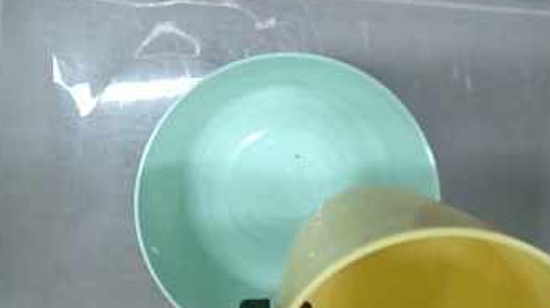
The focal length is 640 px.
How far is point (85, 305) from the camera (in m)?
0.30
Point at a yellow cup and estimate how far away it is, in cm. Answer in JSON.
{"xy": [428, 297], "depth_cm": 20.9}
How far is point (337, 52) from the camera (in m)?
0.29
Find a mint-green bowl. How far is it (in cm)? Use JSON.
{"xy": [277, 131], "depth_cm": 29.6}
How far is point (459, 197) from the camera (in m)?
0.30
